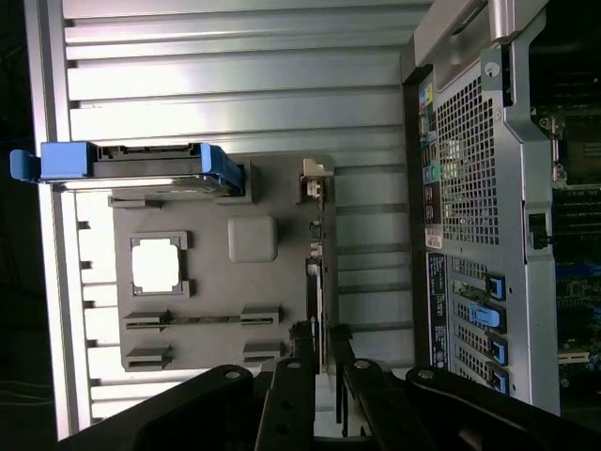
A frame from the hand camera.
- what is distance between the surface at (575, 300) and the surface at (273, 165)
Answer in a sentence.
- They're about 0.322 m apart.
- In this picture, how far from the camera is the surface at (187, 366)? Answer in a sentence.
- It's about 0.364 m away.
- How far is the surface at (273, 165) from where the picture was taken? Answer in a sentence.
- The surface at (273, 165) sits about 0.363 m away.
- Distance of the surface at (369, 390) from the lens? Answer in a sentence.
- The camera is 0.093 m from the surface at (369, 390).
